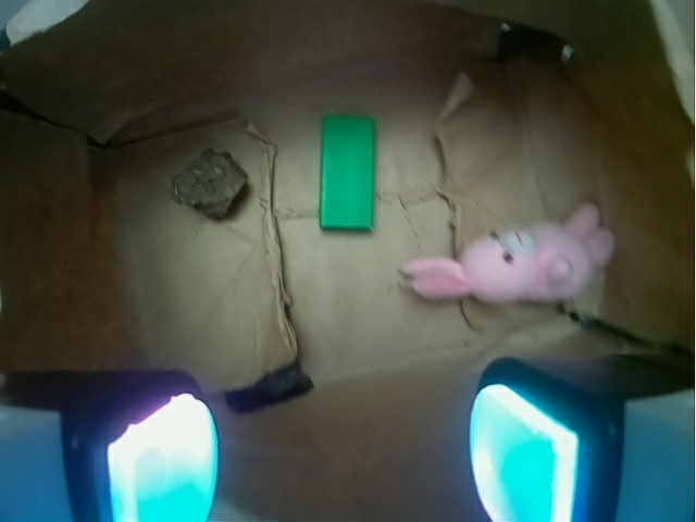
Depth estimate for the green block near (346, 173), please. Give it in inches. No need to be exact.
8
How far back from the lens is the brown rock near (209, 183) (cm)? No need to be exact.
19
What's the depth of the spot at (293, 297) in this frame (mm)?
207
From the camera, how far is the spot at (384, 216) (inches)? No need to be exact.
8
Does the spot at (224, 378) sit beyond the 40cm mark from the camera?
No.
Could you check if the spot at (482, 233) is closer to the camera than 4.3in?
No.
